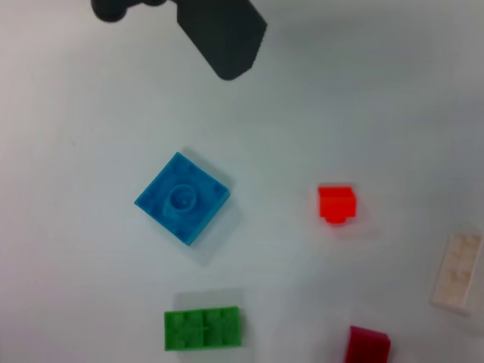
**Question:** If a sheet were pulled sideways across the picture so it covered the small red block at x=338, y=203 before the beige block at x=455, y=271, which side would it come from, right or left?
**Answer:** Left

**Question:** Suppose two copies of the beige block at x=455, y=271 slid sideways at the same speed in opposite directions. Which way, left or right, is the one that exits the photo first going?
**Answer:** Right

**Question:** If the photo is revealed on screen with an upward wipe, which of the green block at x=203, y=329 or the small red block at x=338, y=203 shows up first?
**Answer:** The green block

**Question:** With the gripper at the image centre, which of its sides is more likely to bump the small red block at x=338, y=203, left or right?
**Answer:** Right

